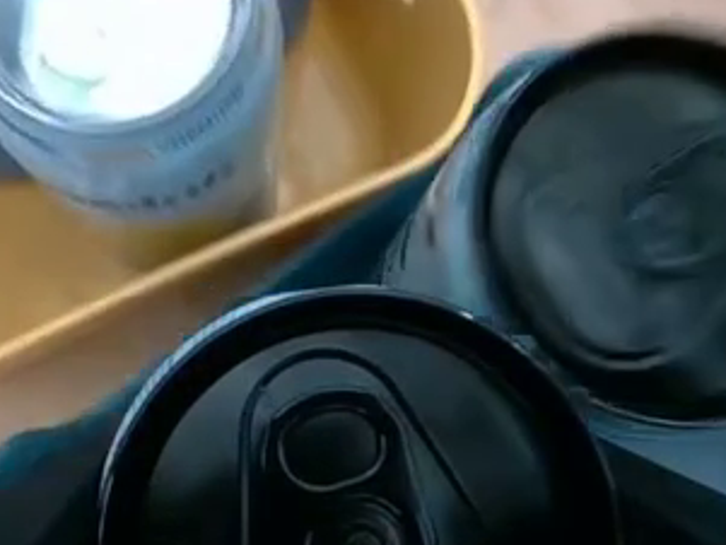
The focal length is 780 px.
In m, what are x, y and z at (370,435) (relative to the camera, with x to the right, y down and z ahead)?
(0.001, 0.018, 0.084)

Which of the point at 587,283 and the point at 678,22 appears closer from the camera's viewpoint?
the point at 587,283

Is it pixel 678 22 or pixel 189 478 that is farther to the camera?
pixel 678 22

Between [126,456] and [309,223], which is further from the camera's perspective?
[309,223]

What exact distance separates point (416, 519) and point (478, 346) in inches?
0.77

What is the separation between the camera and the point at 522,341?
0.106 metres

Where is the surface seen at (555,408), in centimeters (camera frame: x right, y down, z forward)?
(2.0, 1.5, 8.6)

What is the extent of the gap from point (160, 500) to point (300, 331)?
2.4 cm

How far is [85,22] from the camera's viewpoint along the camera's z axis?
14.4 centimetres

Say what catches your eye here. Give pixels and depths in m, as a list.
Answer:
- black-topped can [360,512]: 0.082 m

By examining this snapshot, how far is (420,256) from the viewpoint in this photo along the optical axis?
12.9 cm

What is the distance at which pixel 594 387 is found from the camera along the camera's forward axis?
106mm

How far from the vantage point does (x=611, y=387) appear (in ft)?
0.349

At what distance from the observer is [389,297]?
86 millimetres

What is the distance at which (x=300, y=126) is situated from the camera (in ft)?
0.881

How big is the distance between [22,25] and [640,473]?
12.8 centimetres

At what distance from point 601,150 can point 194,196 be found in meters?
0.084

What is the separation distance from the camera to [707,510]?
81mm
